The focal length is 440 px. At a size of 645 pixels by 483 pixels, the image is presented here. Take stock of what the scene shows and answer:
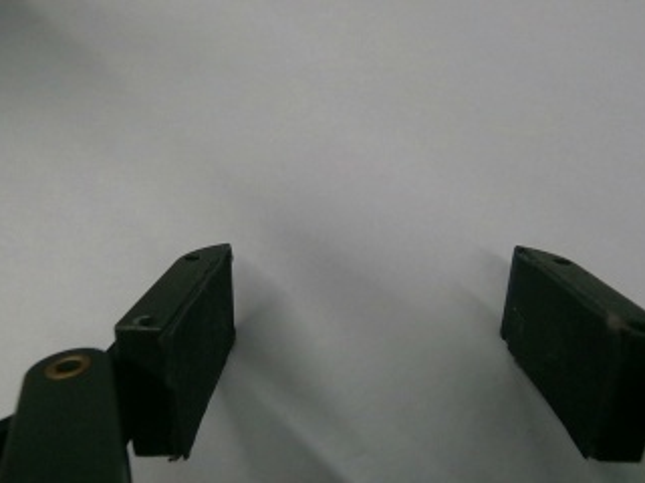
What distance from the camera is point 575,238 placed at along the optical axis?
11.6 cm

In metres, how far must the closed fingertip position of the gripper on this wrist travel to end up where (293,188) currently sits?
0.032

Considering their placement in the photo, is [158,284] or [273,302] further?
[273,302]

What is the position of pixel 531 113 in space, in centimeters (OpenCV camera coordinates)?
(6.7, -4.1, 14.0)

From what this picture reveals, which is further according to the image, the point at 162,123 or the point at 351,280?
the point at 162,123

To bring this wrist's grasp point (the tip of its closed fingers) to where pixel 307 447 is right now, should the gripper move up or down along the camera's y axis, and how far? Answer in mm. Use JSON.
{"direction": "down", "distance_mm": 37}

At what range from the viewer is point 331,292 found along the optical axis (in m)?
0.110

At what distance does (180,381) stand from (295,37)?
5.48 inches

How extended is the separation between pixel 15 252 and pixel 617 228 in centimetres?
16.3

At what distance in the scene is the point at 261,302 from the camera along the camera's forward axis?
10.8cm

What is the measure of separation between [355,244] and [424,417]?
1.78 inches

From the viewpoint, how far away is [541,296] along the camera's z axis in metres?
0.078

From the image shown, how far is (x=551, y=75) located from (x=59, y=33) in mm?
181

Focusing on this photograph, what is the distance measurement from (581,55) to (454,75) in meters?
0.048

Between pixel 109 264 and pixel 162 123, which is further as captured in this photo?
pixel 162 123

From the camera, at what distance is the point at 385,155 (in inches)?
5.20

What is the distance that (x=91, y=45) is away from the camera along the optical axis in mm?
162

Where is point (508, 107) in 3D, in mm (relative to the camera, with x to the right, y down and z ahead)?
(61, -44, 142)

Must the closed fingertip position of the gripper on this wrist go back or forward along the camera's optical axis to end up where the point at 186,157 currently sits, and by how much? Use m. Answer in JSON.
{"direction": "forward", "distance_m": 0.021}

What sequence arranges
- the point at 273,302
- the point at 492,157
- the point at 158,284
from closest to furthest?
the point at 158,284, the point at 273,302, the point at 492,157

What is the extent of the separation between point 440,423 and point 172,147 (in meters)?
0.107

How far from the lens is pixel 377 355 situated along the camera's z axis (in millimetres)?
101

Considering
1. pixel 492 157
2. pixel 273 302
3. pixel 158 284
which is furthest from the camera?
pixel 492 157

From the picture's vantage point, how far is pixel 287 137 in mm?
136

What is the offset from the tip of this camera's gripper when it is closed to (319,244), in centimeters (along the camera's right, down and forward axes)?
(-1.0, -0.6, 0.4)

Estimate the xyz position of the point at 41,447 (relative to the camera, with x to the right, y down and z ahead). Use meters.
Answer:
(-0.028, 0.021, 0.044)

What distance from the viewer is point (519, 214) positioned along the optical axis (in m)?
0.120
